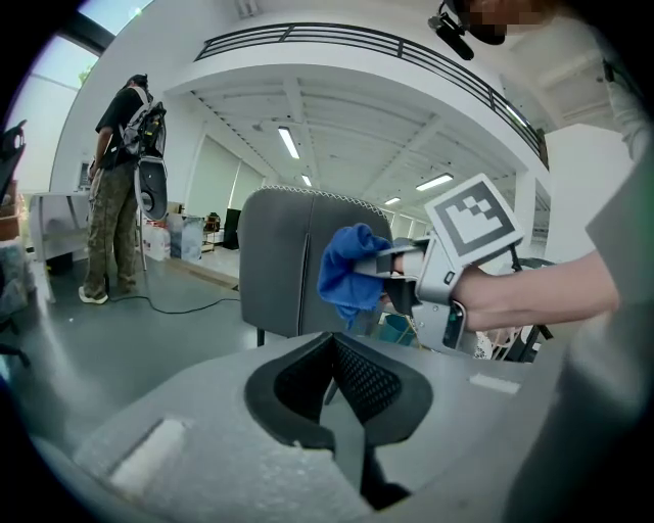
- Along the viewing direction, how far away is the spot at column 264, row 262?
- I'd say 32.7 centimetres.
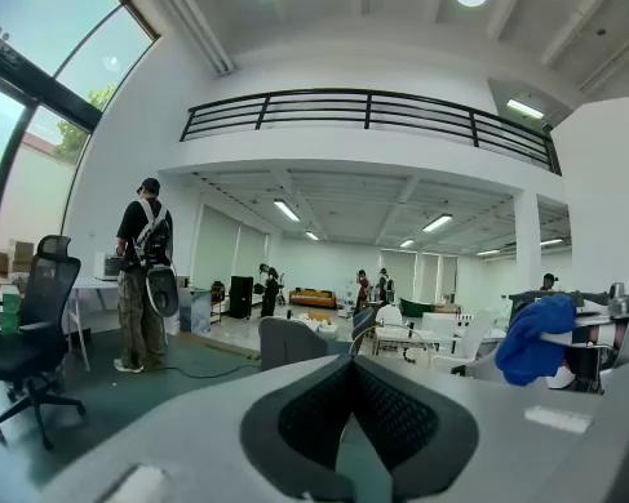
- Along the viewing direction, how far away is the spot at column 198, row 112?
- I'd say 291.3 centimetres.
